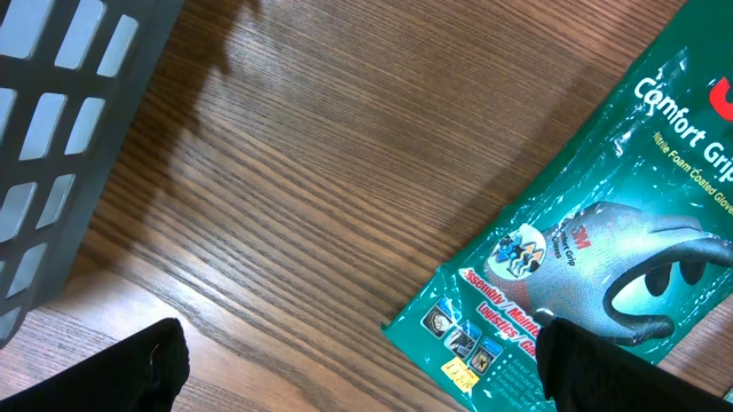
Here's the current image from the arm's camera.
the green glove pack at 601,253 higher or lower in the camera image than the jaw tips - Higher.
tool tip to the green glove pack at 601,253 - 0.162 metres.
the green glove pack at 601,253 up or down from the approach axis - Down.
